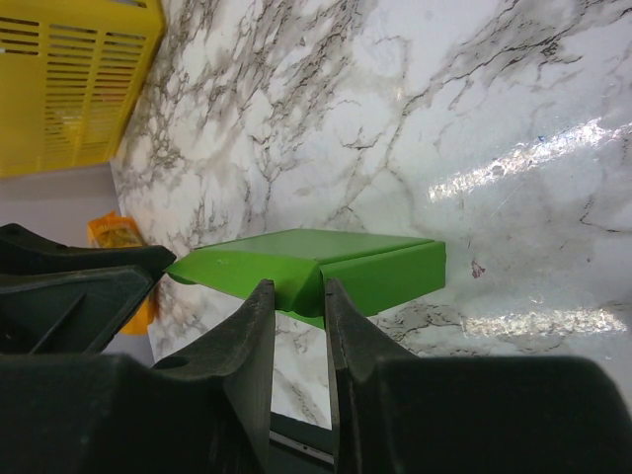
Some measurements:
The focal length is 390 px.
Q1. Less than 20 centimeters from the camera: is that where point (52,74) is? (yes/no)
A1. No

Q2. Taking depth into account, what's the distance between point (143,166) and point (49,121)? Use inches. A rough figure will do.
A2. About 5 inches, straight-line.

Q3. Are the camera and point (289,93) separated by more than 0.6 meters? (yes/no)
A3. No

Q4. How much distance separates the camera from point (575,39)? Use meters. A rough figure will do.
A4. Looks like 0.14 meters.

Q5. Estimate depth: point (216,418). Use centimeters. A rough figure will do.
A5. The depth is 6 centimeters.

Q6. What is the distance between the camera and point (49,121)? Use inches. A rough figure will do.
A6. About 20 inches.

